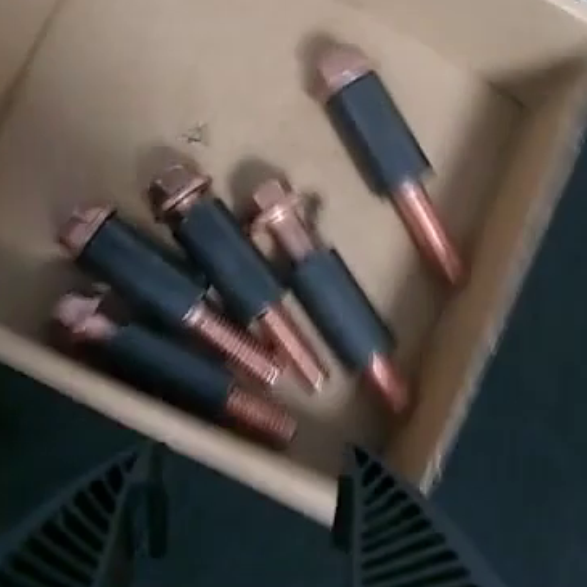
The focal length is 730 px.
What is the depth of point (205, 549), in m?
0.22
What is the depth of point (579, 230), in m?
0.23
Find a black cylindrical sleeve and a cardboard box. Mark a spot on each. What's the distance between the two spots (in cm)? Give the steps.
Black cylindrical sleeve: at (327, 288), depth ≈ 21.4 cm
Cardboard box: at (69, 71), depth ≈ 22.4 cm
Offset in the image plane ≈ 10.2 cm
Depth offset = 22.4 - 21.4 = 1.0 cm
Distance = sqrt(offset in the image plane^2 + depth offset^2) = sqrt(10.2^2 + 1.0^2) = 10.2 cm
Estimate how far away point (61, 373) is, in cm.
18.1
